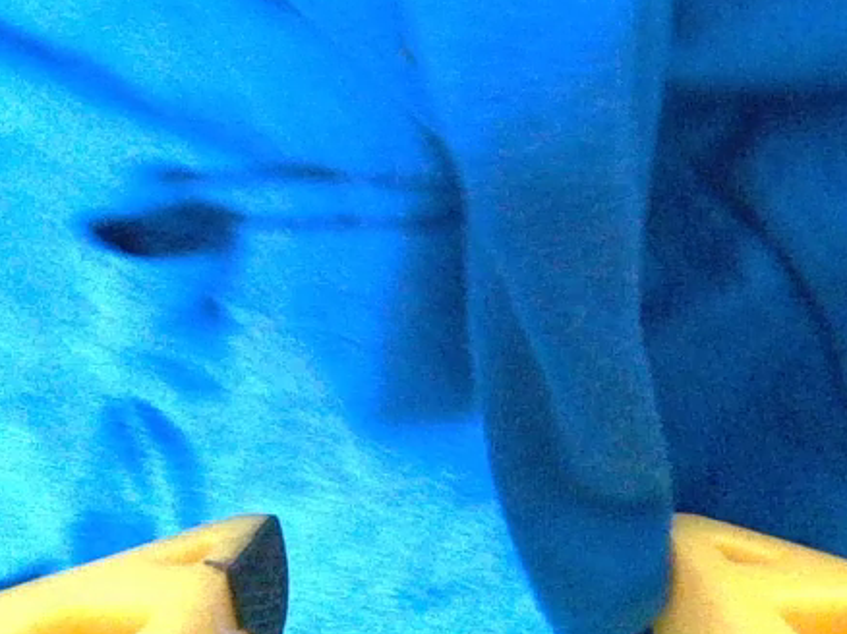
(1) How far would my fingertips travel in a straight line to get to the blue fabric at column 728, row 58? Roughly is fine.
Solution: about 7 cm
